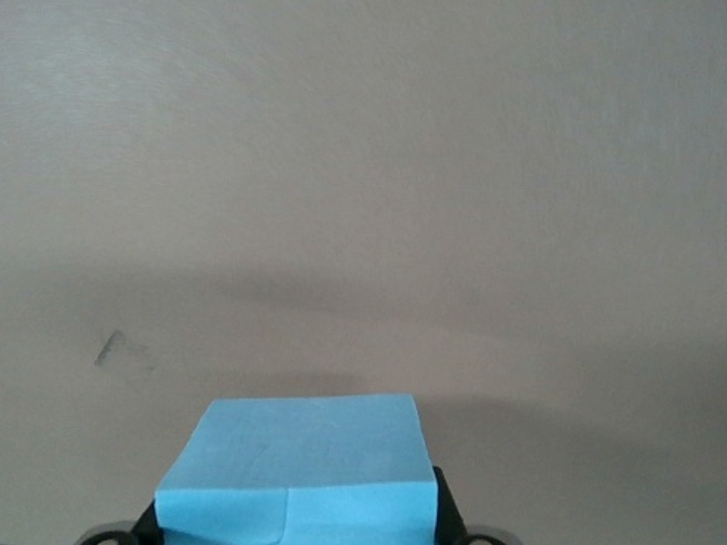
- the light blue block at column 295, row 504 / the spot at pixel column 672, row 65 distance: 18.8 cm
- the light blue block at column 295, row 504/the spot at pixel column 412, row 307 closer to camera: The light blue block at column 295, row 504
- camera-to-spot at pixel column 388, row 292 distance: 22.3 cm
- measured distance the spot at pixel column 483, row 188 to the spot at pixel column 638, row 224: 5.6 cm
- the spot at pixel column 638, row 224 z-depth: 20.8 cm
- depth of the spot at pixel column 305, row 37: 21.6 cm
